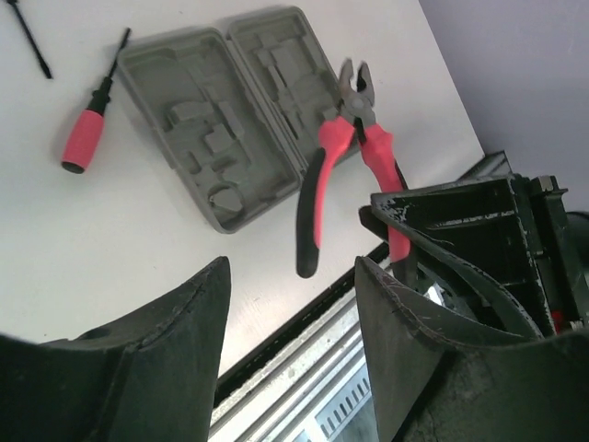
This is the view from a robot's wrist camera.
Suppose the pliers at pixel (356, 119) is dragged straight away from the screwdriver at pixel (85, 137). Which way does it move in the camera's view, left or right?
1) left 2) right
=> 2
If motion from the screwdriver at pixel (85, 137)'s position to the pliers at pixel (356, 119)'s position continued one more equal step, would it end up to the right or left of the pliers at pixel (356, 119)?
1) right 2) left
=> 1
